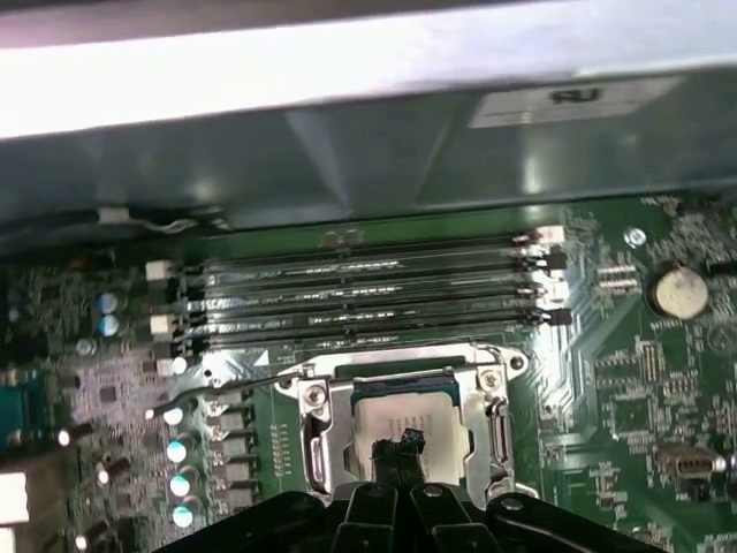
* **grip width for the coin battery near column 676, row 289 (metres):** 0.02
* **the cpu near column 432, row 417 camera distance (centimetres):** 18
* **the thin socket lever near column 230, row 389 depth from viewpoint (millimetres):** 183
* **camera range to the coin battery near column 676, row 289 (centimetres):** 18
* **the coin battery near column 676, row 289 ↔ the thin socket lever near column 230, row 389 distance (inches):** 7
